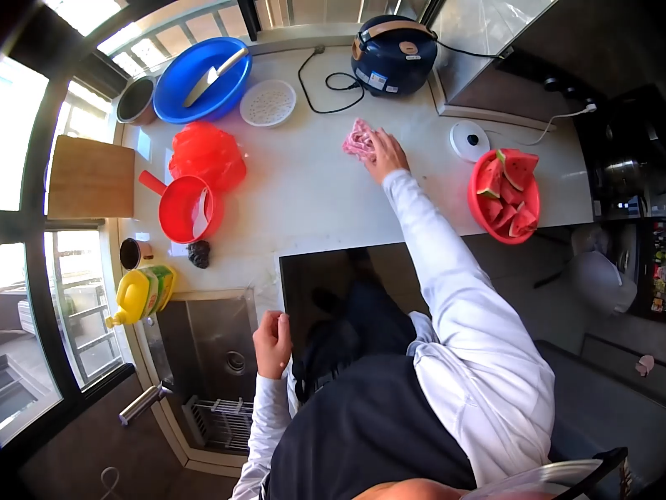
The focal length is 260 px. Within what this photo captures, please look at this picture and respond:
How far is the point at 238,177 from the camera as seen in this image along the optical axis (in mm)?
658

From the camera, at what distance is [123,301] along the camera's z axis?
17.57 inches

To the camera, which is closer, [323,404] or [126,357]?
[323,404]

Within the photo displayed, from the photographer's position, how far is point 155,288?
1.793 ft

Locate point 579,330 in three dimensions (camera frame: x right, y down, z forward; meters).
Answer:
(2.067, 0.663, 1.313)

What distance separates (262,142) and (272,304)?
0.48m

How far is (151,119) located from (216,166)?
48.1cm

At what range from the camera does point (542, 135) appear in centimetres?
67.6

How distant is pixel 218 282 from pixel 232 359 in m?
0.45

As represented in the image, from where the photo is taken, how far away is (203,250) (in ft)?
2.02

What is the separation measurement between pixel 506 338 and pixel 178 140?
716 millimetres

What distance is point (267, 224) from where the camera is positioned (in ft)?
2.35

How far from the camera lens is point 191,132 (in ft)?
1.62

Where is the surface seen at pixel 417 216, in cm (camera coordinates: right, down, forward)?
(16.1, -6.5, 47.0)

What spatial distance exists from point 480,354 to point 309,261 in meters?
1.31

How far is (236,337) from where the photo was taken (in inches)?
38.08

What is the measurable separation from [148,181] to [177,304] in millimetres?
515

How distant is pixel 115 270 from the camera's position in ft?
2.13

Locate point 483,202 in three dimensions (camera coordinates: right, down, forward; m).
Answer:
(0.421, -0.136, 0.623)
